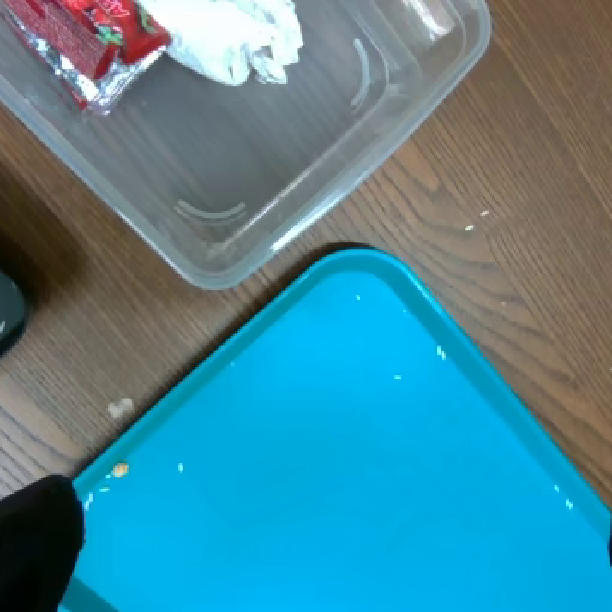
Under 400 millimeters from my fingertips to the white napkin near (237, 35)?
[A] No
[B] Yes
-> [B]
